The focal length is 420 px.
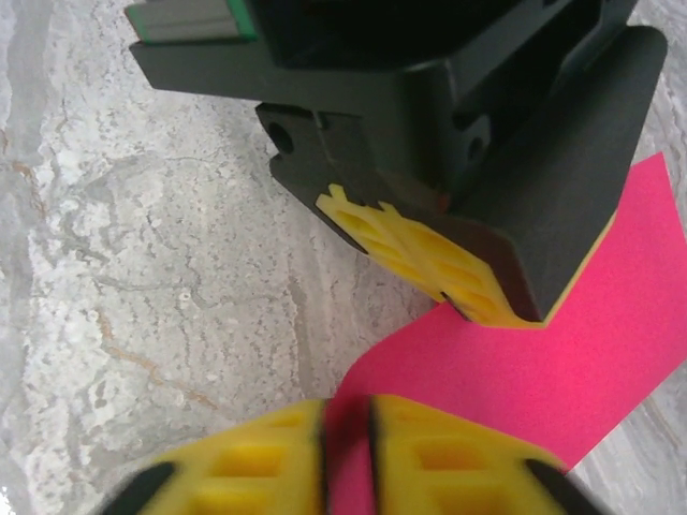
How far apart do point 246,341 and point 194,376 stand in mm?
19

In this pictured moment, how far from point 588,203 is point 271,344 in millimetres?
103

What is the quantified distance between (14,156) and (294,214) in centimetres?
9.2

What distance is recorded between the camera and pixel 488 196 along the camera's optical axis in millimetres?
54

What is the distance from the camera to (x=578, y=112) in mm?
61

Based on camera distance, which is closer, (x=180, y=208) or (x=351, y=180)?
(x=351, y=180)

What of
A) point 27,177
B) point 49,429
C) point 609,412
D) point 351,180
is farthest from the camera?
point 609,412

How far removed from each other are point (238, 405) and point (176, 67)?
0.098 meters

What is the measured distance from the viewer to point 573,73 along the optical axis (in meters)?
0.064

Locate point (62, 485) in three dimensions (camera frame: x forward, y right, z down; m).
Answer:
(0.110, -0.075, 0.060)

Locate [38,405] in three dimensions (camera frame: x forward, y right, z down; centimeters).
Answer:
(11.4, -8.4, 4.0)

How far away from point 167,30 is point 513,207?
6.1cm

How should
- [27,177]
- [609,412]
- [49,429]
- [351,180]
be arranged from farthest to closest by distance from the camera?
[609,412] → [27,177] → [49,429] → [351,180]

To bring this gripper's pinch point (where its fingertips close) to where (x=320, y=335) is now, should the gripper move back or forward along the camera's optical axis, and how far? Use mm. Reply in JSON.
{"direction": "forward", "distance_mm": 52}

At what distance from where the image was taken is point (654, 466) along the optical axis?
0.556ft

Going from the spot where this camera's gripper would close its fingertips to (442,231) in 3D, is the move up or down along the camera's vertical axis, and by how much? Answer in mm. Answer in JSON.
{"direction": "up", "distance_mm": 39}

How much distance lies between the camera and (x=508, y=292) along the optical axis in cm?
7.1

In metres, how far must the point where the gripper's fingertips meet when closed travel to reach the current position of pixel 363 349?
0.055

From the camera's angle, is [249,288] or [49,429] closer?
[49,429]

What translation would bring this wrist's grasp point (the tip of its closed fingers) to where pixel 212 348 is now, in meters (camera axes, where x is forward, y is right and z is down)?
(0.039, -0.043, -0.007)

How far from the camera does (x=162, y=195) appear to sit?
14.5 centimetres

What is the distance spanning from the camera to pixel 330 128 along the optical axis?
0.057 metres

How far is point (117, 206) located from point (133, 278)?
0.026 meters

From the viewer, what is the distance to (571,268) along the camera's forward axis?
0.244ft

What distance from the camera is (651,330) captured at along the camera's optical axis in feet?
0.554

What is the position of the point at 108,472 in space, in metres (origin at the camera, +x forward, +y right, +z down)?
(0.114, -0.065, 0.059)

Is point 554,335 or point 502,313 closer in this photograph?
point 502,313
